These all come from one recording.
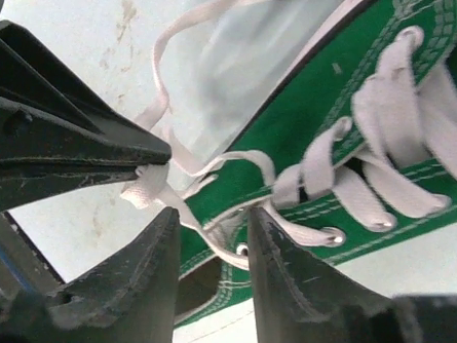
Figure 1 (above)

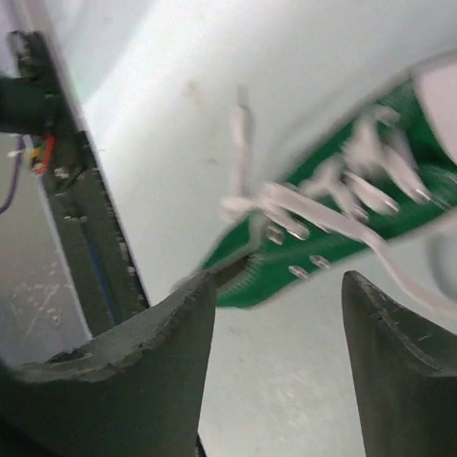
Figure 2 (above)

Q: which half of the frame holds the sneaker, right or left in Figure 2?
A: Right.
